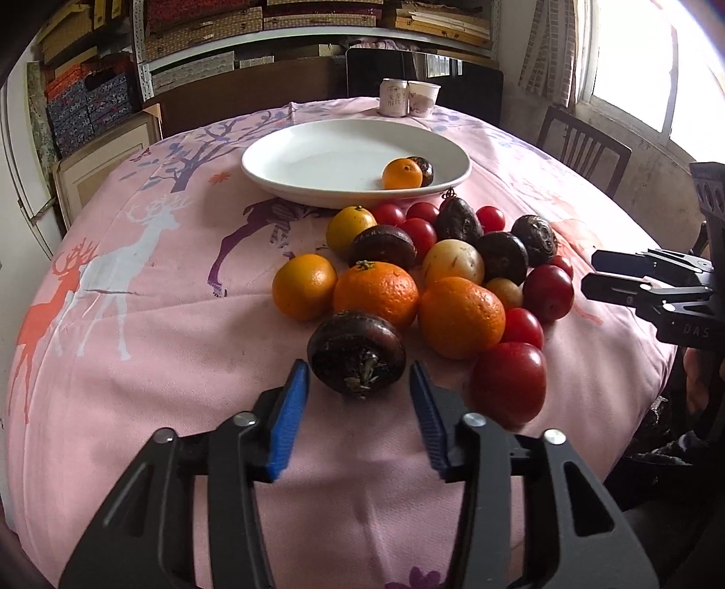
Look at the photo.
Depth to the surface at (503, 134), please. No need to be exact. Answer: The depth is 0.46 metres.
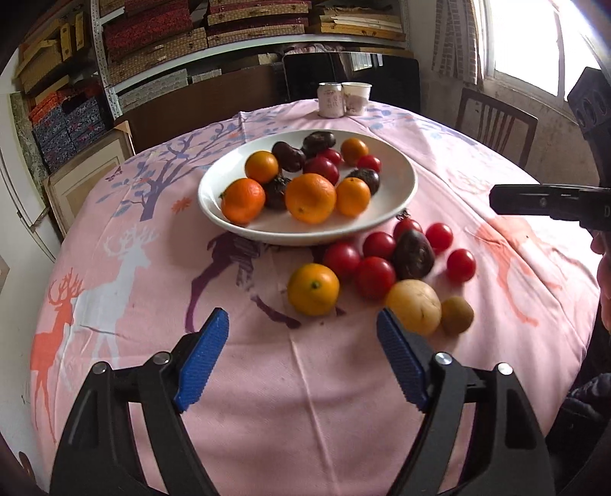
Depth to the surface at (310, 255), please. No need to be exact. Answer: The depth is 0.21 metres.
